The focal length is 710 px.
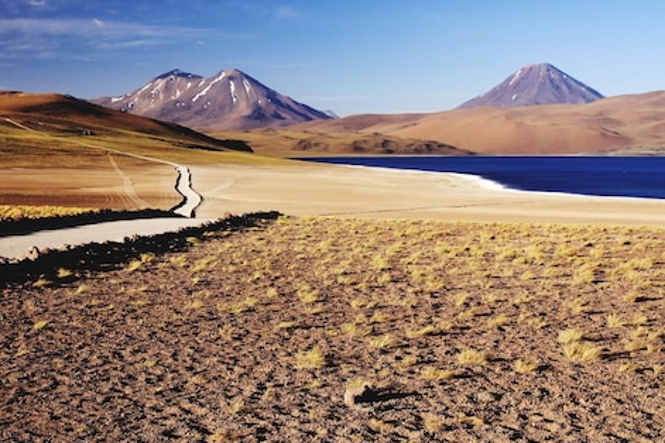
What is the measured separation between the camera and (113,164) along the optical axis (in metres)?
76.1

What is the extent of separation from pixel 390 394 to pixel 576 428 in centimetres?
197

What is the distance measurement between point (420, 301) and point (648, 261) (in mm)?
7582

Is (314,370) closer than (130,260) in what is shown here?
Yes

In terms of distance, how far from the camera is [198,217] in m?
29.2

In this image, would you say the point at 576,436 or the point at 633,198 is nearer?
the point at 576,436

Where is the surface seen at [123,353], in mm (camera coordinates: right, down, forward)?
(-2820, 1782, 9445)

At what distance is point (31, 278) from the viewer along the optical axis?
47.7 feet

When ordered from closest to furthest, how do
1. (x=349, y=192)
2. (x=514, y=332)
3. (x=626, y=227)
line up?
(x=514, y=332), (x=626, y=227), (x=349, y=192)

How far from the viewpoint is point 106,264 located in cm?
1659

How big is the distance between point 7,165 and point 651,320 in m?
70.6

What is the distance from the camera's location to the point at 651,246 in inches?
829

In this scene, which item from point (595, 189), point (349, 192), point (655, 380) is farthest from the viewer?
point (595, 189)

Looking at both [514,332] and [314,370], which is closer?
[314,370]

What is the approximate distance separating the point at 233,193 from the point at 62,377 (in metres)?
41.5

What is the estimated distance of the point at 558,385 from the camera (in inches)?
329

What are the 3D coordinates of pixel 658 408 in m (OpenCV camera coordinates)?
(3.36, 1.93, 7.59)

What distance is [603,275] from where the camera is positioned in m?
16.0

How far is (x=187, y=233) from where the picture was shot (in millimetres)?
22526

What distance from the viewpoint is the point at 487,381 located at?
8495 mm

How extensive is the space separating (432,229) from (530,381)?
17385mm

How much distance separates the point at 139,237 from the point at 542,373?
46.2 feet

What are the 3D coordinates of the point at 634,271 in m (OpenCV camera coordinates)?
(6.77, 1.12, 16.33)
